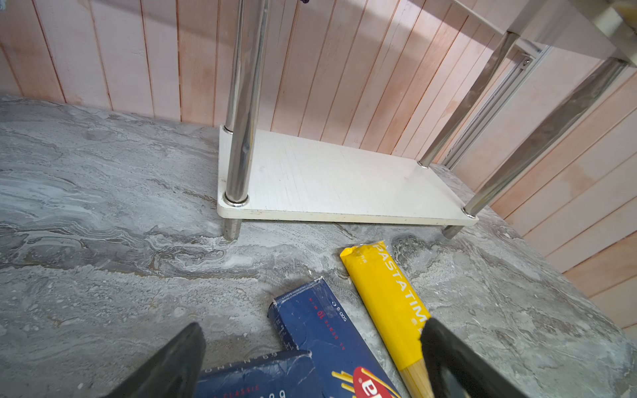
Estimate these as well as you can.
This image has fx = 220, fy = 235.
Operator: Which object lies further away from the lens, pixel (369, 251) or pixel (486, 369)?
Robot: pixel (369, 251)
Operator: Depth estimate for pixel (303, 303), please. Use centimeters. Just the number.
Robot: 23.9
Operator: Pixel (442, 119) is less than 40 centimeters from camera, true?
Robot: Nope.
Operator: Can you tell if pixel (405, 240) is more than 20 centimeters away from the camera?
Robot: Yep.
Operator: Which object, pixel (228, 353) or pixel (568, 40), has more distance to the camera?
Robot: pixel (568, 40)
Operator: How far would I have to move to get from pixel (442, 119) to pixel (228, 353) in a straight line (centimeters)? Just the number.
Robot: 84.3
